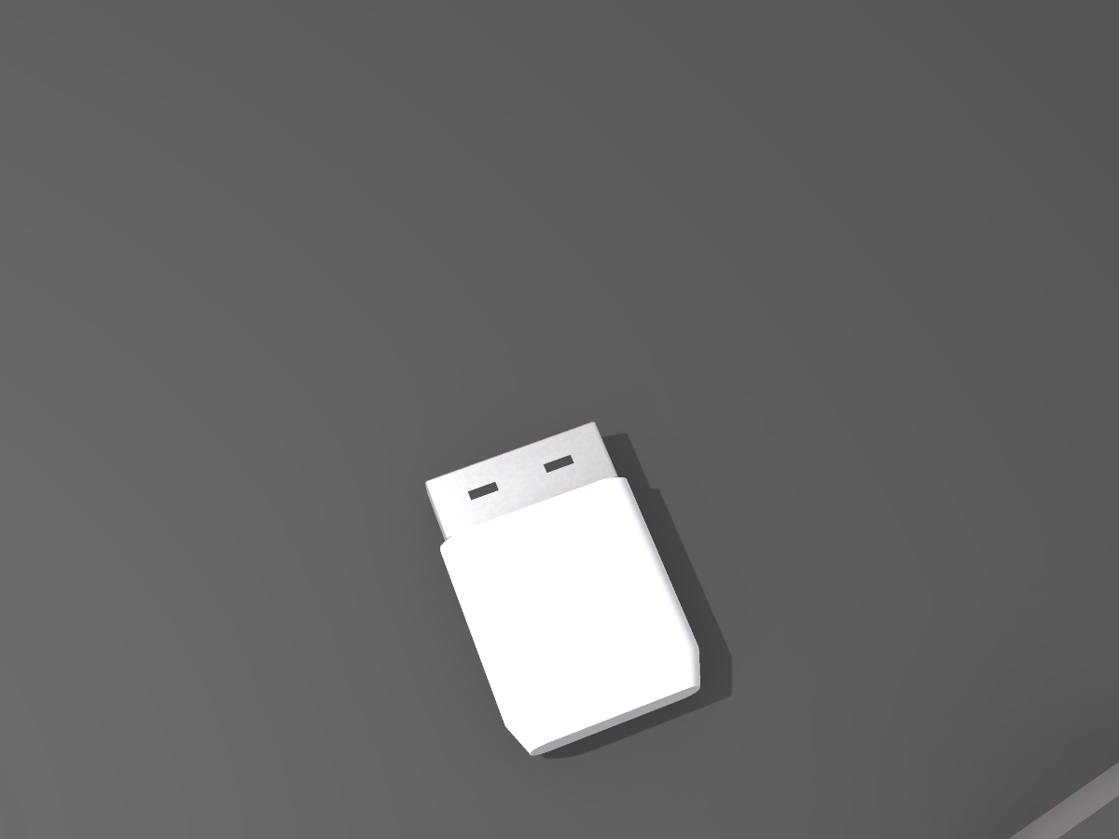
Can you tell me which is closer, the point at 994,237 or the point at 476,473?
the point at 476,473

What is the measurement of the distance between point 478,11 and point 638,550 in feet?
0.41

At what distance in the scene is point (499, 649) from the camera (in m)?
0.24

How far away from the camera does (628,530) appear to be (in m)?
0.25

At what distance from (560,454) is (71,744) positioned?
0.10 metres

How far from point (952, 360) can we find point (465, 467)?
0.09 metres

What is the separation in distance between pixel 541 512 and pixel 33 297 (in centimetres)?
10.8

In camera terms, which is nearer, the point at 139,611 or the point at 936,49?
the point at 139,611

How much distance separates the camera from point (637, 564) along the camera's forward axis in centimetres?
24.6

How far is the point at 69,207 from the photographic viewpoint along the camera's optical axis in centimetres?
28.3

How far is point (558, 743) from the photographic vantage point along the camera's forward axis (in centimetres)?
24.0

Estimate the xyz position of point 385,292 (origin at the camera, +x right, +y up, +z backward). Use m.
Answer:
(-0.033, 0.024, -0.277)

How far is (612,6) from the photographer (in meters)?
0.30

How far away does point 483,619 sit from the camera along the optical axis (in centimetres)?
24.2

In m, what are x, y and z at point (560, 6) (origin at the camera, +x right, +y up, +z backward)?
(0.000, 0.086, -0.302)

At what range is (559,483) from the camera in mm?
253

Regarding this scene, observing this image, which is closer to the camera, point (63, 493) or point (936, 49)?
point (63, 493)
